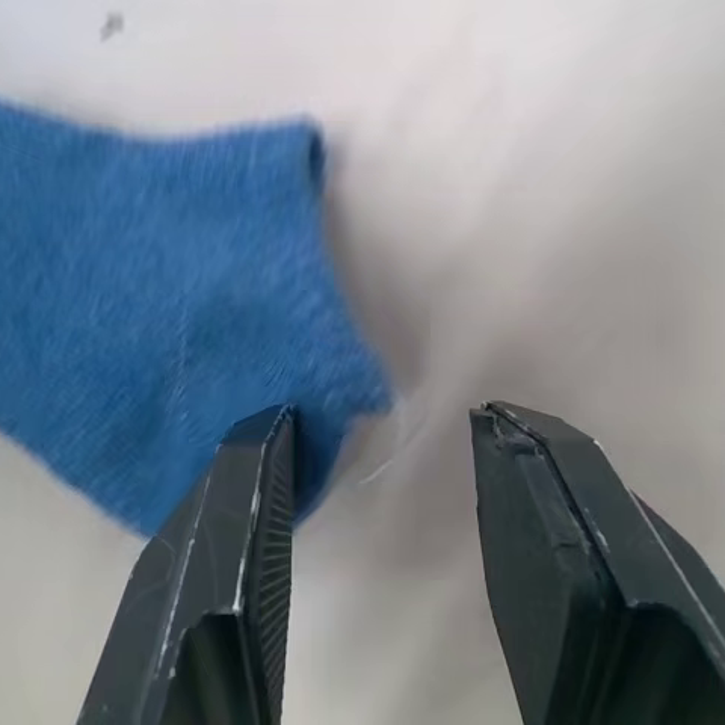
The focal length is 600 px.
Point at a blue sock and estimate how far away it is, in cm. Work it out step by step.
Pixel: (79, 302)
Edges: (94, 502), (131, 136)
Apparent span = √((131 − 94)² + (502 − 136)²) = 368 px
Real span ≈ 7.3 cm
Distance from the camera = focal length × real span ÷ apparent span = 600 × 7.3 ÷ 368 = 11.9 cm
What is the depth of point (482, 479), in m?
0.09
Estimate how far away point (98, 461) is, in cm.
10.8
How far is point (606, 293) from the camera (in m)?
0.11
